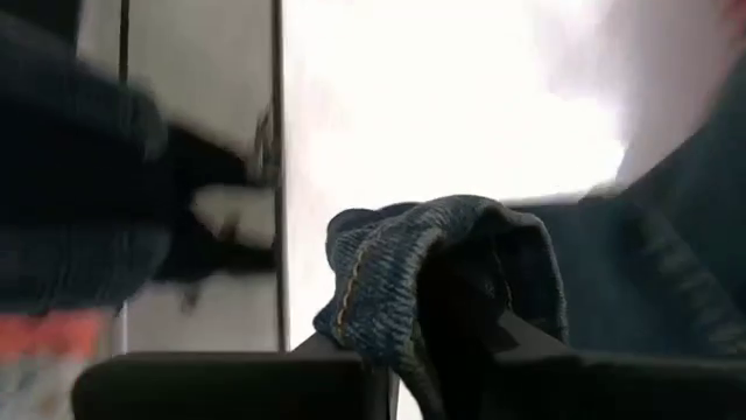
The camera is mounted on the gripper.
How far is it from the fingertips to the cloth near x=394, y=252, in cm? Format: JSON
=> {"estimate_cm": 3.6}
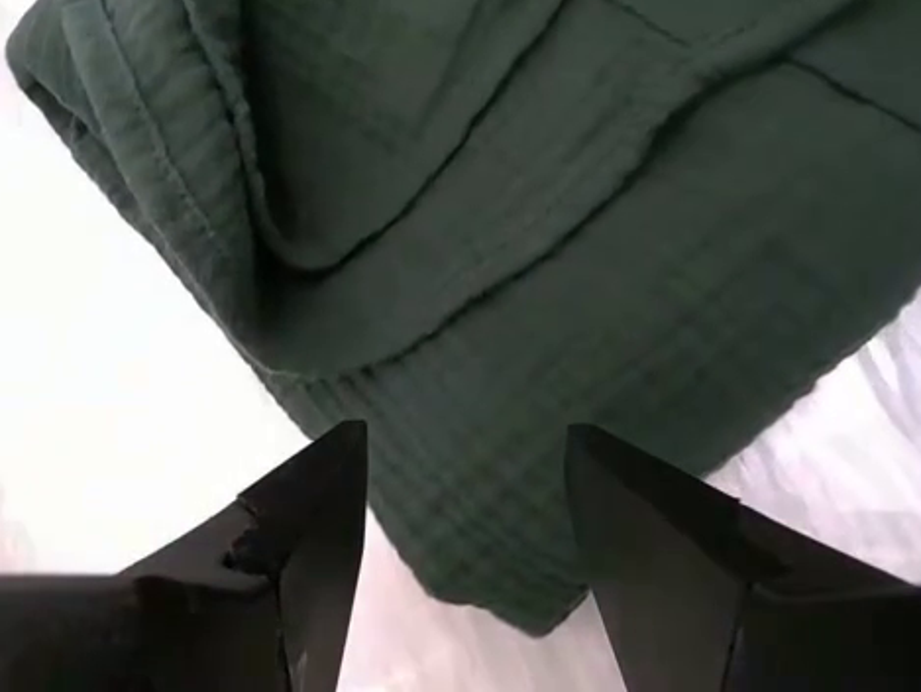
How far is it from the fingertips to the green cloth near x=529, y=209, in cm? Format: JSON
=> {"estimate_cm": 6.0}
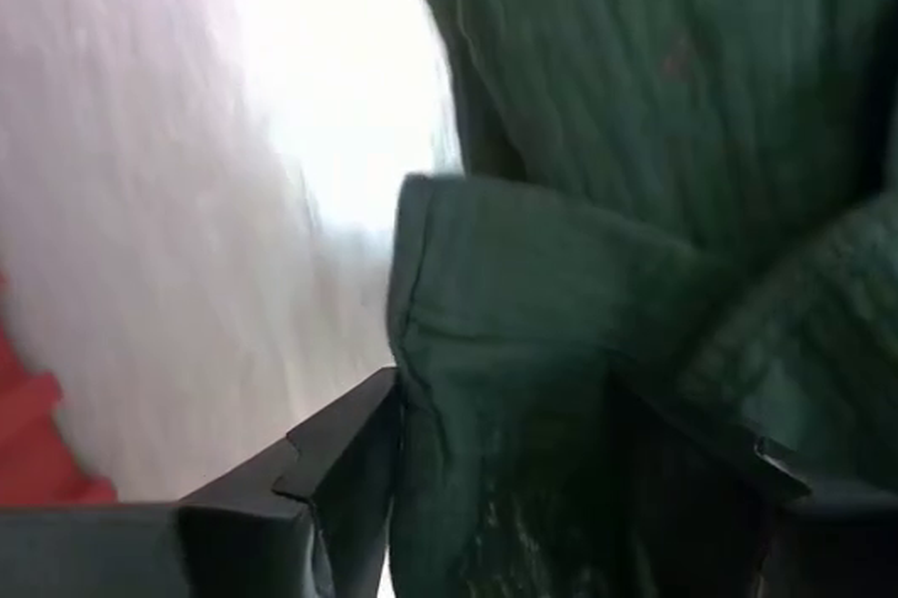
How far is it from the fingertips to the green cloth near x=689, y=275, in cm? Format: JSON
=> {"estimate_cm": 4.2}
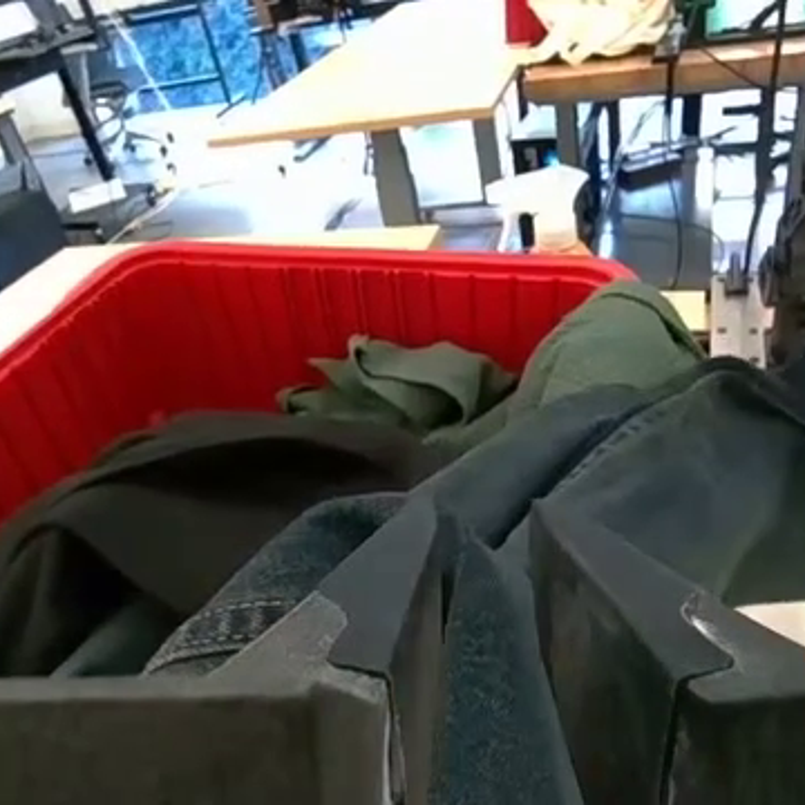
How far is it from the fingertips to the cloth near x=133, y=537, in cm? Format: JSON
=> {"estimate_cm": 26.2}
